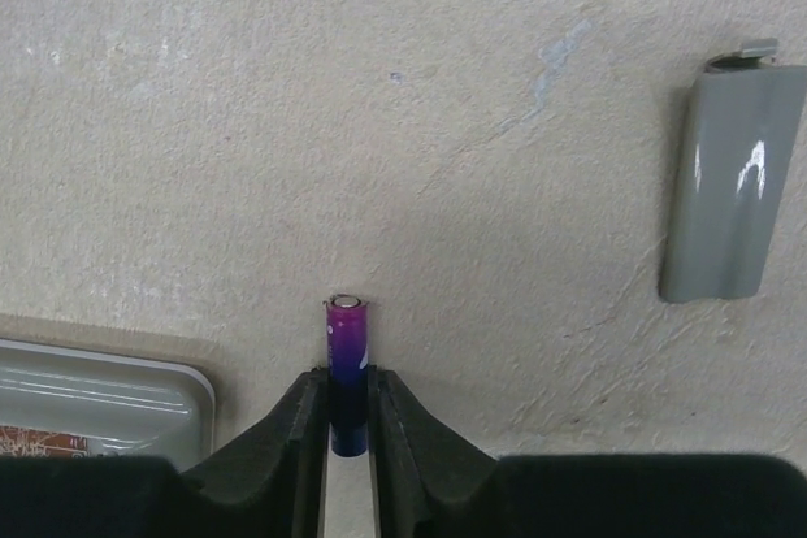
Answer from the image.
A curtain is lowered over the photo from its top edge. Which of the purple battery seen at (346, 345) or the narrow grey cover strip seen at (733, 179) gets covered first? The narrow grey cover strip
Drawing a vertical line through the narrow grey cover strip seen at (733, 179), how many of the purple battery seen at (346, 345) and the narrow grey cover strip seen at (733, 179) lie strictly to its left in the picture: one or none? One
In a per-half count of items, which half's total, left or right, does the narrow grey cover strip seen at (733, 179) not add to? Left
